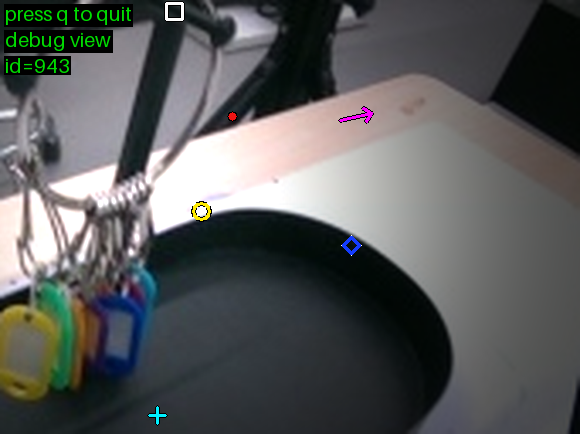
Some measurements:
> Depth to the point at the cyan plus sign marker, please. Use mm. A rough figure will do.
322 millimeters.
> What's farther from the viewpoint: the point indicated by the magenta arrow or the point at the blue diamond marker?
The point indicated by the magenta arrow.
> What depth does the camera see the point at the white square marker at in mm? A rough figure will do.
211 millimeters.
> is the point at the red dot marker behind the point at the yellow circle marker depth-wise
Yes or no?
Yes.
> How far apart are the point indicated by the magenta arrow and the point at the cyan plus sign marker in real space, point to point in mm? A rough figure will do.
408 millimeters.
